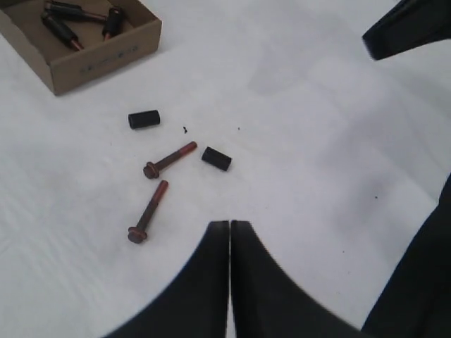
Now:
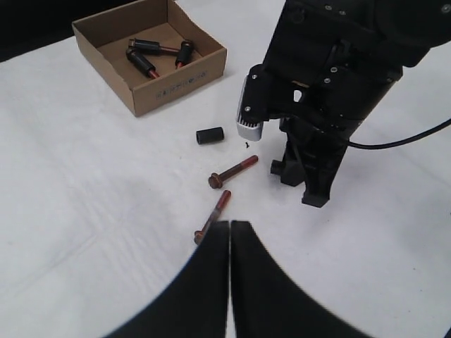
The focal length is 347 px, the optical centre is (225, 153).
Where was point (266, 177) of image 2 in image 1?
[205, 165]
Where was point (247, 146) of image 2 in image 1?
[185, 131]
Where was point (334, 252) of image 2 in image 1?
[271, 239]
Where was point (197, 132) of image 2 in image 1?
[130, 116]
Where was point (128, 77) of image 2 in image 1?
[44, 47]
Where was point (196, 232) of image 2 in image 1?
[130, 229]
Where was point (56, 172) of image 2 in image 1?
out of view
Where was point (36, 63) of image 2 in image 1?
out of view
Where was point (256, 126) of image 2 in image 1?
moved
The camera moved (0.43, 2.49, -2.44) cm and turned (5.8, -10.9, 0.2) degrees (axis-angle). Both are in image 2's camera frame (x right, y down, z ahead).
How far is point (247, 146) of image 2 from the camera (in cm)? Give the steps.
Match in image 1: (185, 131)
Lens distortion: small
Without the rotation = (185, 131) rotated by (-5.8, 10.9, -0.2) degrees = (251, 166)
Shift in y = 166 - 146 = 20 px
Pixels from centre = 166 - 153 = 13 px
Depth = (focal length * move down - pixels from centre * move ahead) / shift = (347 * 2.49 - 13 * (-2.44)) / 20 = (864.03 - (-31.72)) / 20 = 895.75 / 20 = 44.8 cm
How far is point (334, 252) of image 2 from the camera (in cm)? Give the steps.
Match in image 1: (271, 239)
Lens distortion: small
Without the rotation = (271, 239) rotated by (-5.8, 10.9, -0.2) degrees = (344, 282)
Shift in y = 282 - 252 = 30 px
Pixels from centre = 282 - 153 = 129 px
Depth = (focal length * move down - pixels from centre * move ahead) / shift = (347 * 2.49 - 129 * (-2.44)) / 30 = (864.03 - (-314.76)) / 30 = 1178.79 / 30 = 39.3 cm
